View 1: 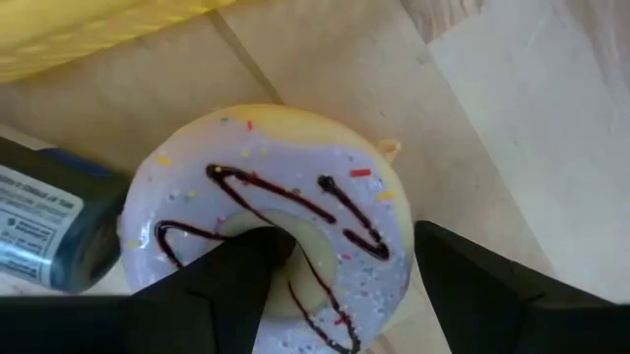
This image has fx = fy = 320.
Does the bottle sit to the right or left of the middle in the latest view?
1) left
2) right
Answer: 1) left
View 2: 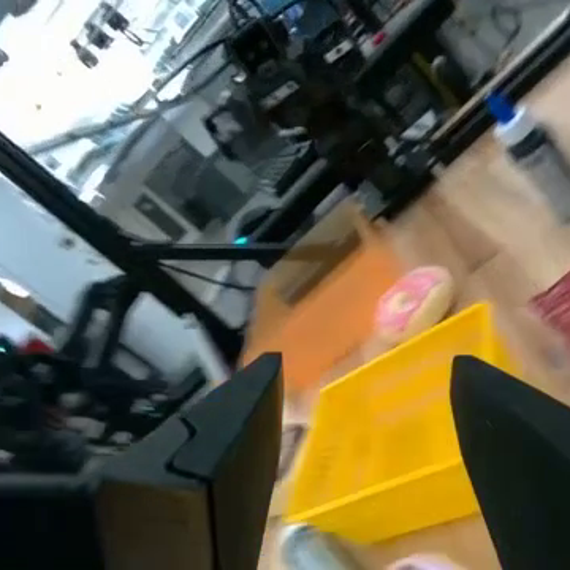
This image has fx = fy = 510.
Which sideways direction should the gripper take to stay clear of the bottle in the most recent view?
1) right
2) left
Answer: 2) left
